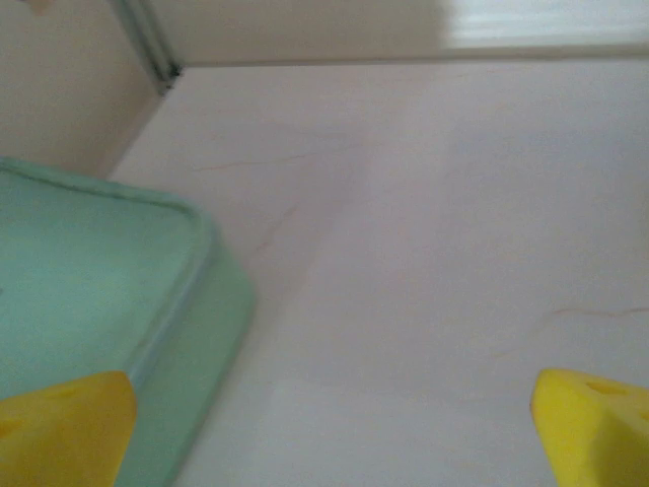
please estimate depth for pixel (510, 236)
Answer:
Around 301mm.
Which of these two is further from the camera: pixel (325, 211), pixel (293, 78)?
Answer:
Pixel (293, 78).
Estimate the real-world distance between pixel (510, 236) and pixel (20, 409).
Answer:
Around 304mm.
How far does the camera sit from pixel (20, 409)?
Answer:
Around 72mm.
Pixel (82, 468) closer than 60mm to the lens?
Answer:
No.
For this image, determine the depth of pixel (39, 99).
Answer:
Around 392mm.
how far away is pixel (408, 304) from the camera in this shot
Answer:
Around 280mm.
